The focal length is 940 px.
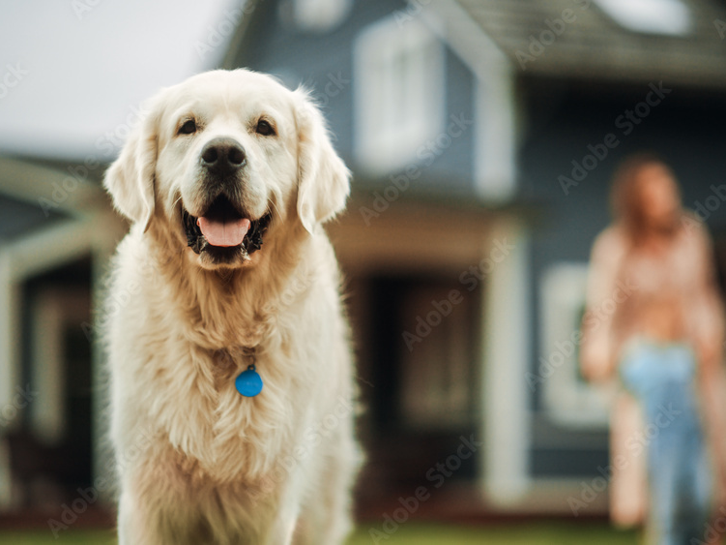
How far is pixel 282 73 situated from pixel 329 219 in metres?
13.9

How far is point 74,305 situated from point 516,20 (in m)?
7.48

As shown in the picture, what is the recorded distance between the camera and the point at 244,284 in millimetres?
2864

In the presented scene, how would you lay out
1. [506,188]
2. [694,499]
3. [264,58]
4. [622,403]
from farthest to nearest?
[264,58] → [506,188] → [622,403] → [694,499]

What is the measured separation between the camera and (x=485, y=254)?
12659mm

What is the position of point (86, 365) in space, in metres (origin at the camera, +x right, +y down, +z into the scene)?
(-4.01, 1.35, 13.56)

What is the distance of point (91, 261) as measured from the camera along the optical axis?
1238cm

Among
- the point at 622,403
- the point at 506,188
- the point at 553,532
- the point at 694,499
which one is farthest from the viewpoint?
the point at 506,188

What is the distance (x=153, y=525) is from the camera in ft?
8.71

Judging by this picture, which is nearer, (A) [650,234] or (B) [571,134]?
(A) [650,234]

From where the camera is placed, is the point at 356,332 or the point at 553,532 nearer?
the point at 553,532

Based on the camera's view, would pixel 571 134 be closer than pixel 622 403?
No

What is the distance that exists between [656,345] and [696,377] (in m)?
0.27

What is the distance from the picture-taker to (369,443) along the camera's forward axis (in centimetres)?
1221

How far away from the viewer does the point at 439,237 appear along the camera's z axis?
480 inches

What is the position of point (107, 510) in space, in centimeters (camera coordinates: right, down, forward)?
(-231, 215, 844)

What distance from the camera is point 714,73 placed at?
13931 mm

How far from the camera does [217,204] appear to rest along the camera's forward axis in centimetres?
259

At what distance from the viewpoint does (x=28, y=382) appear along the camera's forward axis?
1281cm

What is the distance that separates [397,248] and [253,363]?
30.6 ft

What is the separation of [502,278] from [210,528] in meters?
10.3

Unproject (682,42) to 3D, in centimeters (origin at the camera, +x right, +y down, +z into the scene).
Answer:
(480, -346, 1418)

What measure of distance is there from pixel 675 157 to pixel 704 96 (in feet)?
3.30
